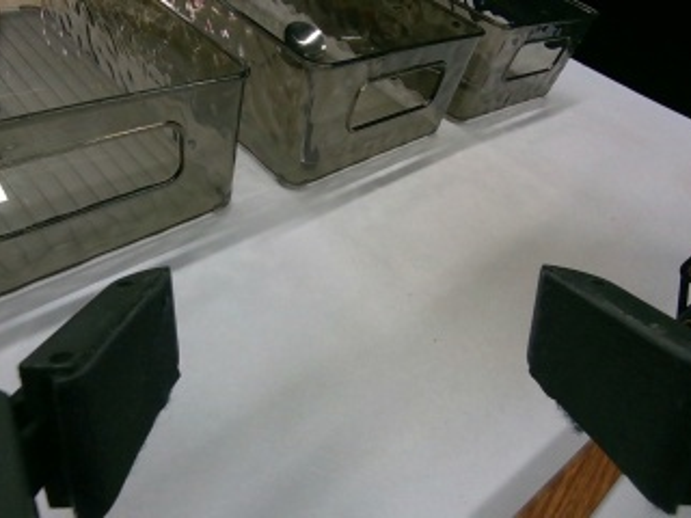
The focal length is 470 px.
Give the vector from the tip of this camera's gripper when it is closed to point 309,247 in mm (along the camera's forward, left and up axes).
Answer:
(131, 22, 14)

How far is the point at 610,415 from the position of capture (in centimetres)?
8.2

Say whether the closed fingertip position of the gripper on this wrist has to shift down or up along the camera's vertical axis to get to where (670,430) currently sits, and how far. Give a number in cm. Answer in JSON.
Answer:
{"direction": "down", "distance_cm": 1.8}

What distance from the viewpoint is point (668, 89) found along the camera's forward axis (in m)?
0.622

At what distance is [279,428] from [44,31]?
1.082 ft

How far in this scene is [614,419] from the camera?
3.19 inches

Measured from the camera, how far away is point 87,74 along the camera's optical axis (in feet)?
0.973

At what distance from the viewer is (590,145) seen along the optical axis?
1.349 ft

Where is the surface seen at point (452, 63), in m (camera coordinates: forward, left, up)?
(0.301, -0.067, 0.124)

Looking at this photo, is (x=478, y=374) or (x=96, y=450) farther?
(x=478, y=374)

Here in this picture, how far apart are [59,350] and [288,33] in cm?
36.8

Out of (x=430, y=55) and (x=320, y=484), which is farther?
(x=430, y=55)

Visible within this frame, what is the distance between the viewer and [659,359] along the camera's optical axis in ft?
0.237

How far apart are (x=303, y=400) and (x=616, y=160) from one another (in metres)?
0.354

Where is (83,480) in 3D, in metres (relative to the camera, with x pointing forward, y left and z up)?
(0.064, 0.037, -0.032)

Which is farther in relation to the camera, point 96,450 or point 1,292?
point 1,292

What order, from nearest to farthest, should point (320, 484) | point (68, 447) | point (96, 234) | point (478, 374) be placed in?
point (68, 447)
point (320, 484)
point (96, 234)
point (478, 374)

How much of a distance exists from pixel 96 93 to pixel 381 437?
0.864 ft

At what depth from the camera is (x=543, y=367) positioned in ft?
0.321

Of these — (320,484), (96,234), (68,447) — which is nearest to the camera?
(68,447)

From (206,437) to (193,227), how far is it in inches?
4.24

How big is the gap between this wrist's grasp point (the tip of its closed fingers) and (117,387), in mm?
59

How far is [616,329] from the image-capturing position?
7.9 centimetres

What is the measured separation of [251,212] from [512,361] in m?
0.152

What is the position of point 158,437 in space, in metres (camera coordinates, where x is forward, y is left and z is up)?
(0.162, 0.067, -0.063)

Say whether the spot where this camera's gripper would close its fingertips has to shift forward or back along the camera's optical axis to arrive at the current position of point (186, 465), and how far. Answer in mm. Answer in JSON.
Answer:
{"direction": "forward", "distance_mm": 44}

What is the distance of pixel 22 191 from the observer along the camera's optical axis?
21.3 cm
